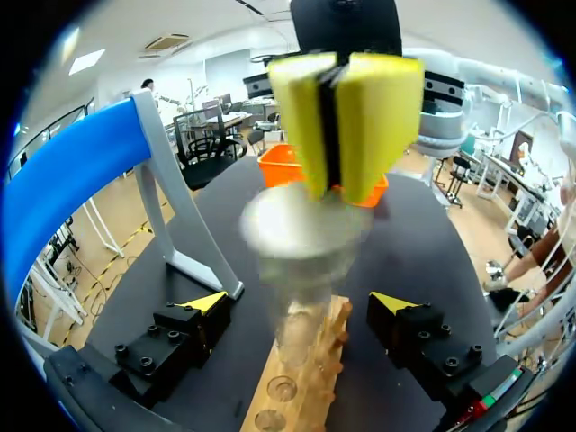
(1) Kindly provide the distance between the spot at pixel <343, 361> and the spot at pixel <164, 294>. Give it in cm. Answer in JSON.
Solution: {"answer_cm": 27.3}
(2) Would the spot at pixel <170, 263> be more than 40cm from the camera in this shot? Answer in JSON.
Solution: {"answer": false}
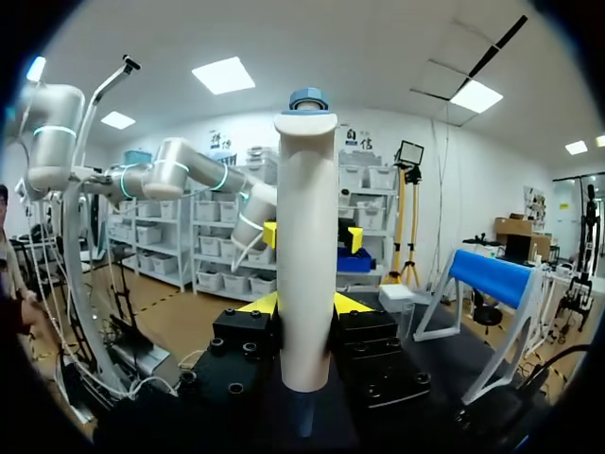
(3) Kindly provide the distance between the spot at pixel <475, 251> and the spot at pixel <178, 86>. Give it in cm. Answer in JSON.
Solution: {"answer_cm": 412.9}
(4) Would the spot at pixel <276, 159> be more than 100cm from the camera in this shot? Answer in JSON.
Solution: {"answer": true}
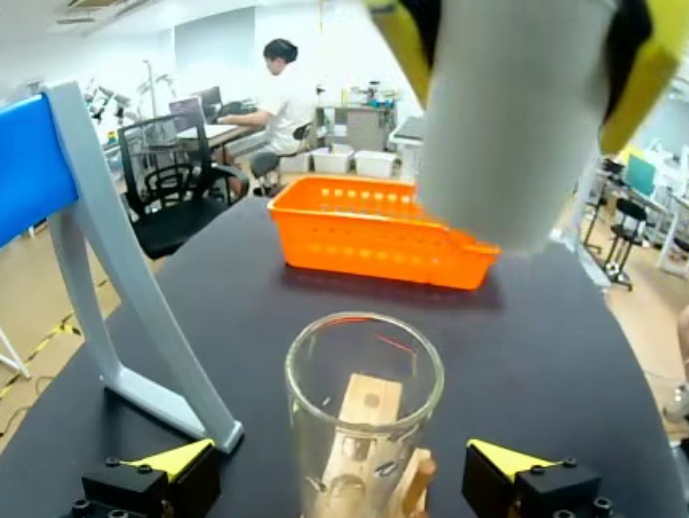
(5) Kindly provide the distance between the spot at pixel <374, 143> and the spot at pixel <253, 414>. Give it in cm. Answer in JSON.
Solution: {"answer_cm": 362.4}
(6) Would the spot at pixel <253, 149> be more than 100cm from the camera in this shot? Answer in JSON.
Solution: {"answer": true}
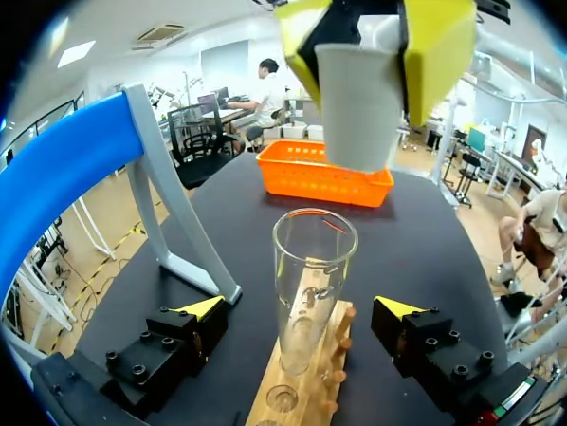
(7) Kindly provide the distance between the spot at pixel <168, 328> and the spot at pixel <457, 210>. Give it in cm. Answer in JSON.
Solution: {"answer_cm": 260.3}
(8) Would the spot at pixel <235, 67> be more than 230cm from the camera in this shot? Answer in JSON.
Solution: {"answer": true}
